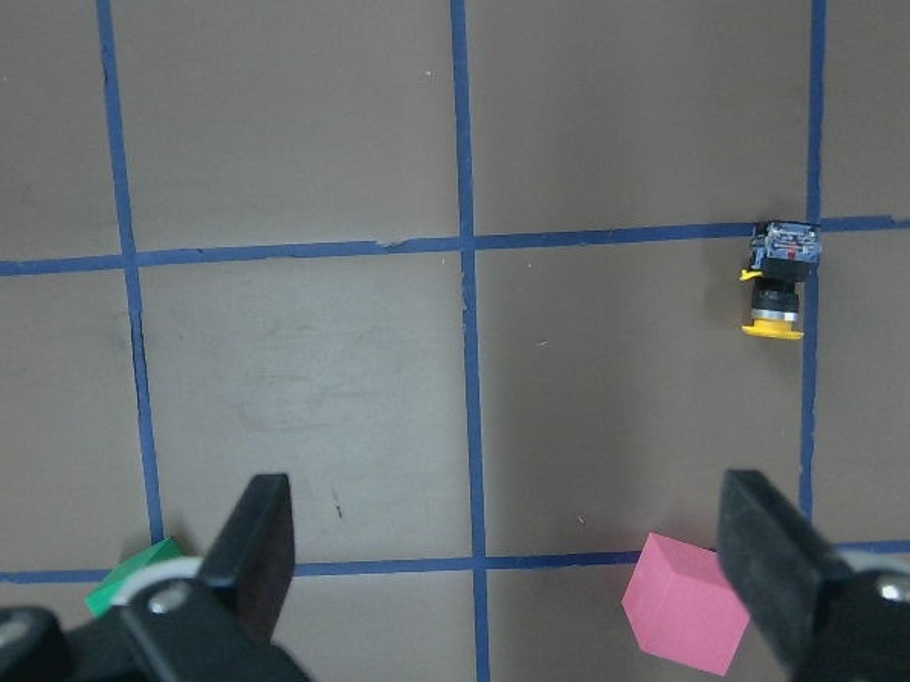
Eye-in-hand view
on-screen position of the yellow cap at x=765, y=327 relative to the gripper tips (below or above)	above
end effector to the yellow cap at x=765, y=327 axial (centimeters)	31.5
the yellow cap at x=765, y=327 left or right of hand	right
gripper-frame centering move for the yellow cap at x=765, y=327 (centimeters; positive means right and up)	[18.7, -3.5]
